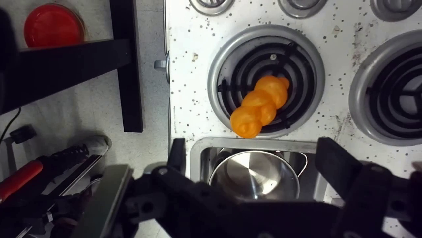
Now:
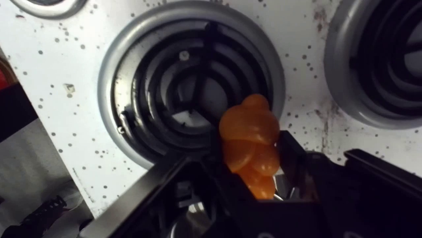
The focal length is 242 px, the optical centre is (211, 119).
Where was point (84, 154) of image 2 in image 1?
[184, 99]
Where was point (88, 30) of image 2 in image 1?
[220, 26]
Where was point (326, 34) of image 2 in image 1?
[357, 69]
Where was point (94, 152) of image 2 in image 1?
[191, 100]
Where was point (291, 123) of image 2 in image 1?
[318, 119]
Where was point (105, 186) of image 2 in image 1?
[187, 124]
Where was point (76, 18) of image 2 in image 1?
[217, 18]
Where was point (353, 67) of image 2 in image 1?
[368, 94]
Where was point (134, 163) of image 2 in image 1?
[213, 114]
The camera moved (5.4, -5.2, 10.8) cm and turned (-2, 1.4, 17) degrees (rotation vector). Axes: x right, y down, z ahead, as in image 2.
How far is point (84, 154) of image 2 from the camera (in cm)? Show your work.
Match in image 1: (184, 99)
Lens distortion: small
Corrected for the turn = (184, 99) rotated by (2, -1.4, -17) degrees = (172, 100)
Parallax in x = 172 − 84 = 88 px
Pixels from centre = 172 − 211 = -39 px
Depth = (focal length × move right − pixels from centre × move ahead) ÷ parallax = (242 × 5.4 − (-39) × 10.8) ÷ 88 = (1306.8 − (-421.2)) ÷ 88 = 1728 ÷ 88 = 19.6 cm
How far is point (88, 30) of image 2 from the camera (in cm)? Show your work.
Match in image 1: (220, 26)
Lens distortion: small
Corrected for the turn = (220, 26) rotated by (2, -1.4, -17) degrees = (185, 19)
Parallax in x = 185 − 88 = 97 px
Pixels from centre = 185 − 211 = -26 px
Depth = (focal length × move right − pixels from centre × move ahead) ÷ parallax = (242 × 5.4 − (-26) × 10.8) ÷ 97 = (1306.8 − (-280.8)) ÷ 97 = 1587.6 ÷ 97 = 16.4 cm
